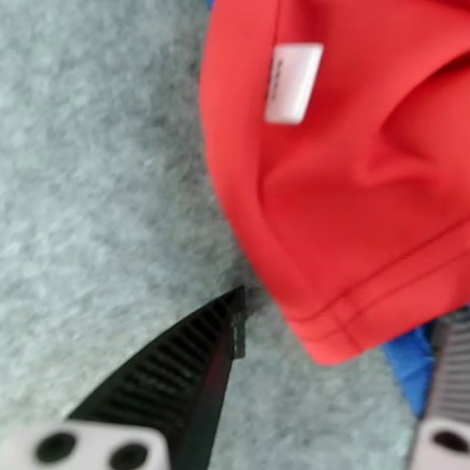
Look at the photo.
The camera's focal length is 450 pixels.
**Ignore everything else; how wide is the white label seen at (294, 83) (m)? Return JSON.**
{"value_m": 0.011}

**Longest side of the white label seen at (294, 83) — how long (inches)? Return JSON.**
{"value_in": 0.7}

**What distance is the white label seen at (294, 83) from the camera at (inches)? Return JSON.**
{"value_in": 4.1}

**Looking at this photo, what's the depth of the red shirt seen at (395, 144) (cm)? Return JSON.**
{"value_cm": 10.7}

